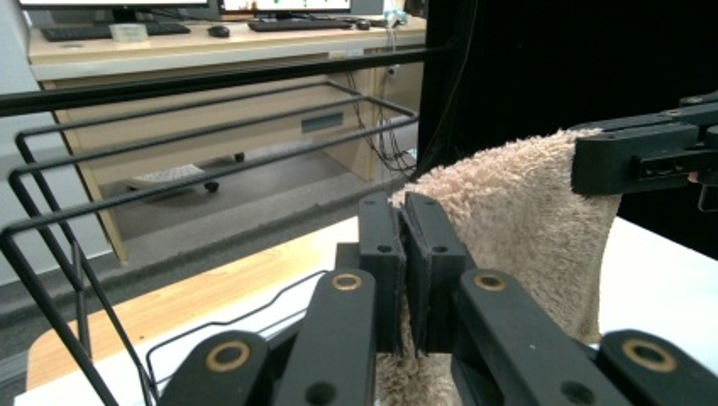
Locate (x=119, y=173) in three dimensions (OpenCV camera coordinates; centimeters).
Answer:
(-80.9, -9.9, 123.6)

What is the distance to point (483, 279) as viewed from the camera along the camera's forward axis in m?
0.07

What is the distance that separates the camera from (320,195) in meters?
1.80

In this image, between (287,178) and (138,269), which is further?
(287,178)

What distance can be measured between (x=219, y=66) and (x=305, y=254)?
0.97 metres

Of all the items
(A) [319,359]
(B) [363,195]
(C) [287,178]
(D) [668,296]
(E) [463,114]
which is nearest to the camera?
(A) [319,359]

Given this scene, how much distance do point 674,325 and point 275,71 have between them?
101.4 cm

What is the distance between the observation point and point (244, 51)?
1252 millimetres

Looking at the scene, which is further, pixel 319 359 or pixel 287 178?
pixel 287 178

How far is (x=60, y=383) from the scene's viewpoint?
1.128 feet

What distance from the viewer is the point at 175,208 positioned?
5.462 ft

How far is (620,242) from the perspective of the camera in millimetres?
555

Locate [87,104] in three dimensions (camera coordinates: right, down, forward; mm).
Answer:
(-619, -225, 830)

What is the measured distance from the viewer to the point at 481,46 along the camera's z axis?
1449mm

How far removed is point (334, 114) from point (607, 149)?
61.07 inches

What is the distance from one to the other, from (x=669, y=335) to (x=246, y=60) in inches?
51.51

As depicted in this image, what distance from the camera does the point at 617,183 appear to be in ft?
0.45
